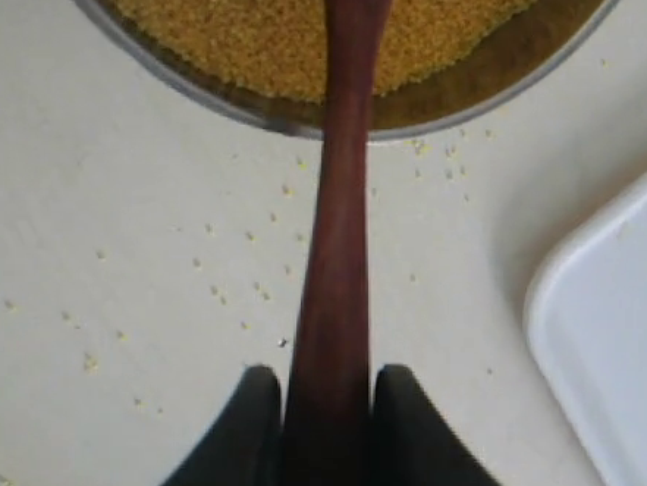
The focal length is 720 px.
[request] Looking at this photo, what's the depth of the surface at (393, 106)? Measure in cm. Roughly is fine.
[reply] Close to 16 cm.
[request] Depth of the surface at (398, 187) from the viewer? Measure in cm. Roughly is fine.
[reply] Looks like 23 cm.
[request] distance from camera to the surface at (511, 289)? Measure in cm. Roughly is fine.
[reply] Its depth is about 26 cm.
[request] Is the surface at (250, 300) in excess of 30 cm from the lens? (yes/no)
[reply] No
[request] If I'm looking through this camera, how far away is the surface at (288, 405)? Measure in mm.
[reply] Looks like 104 mm.
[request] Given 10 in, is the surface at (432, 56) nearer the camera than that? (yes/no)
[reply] Yes
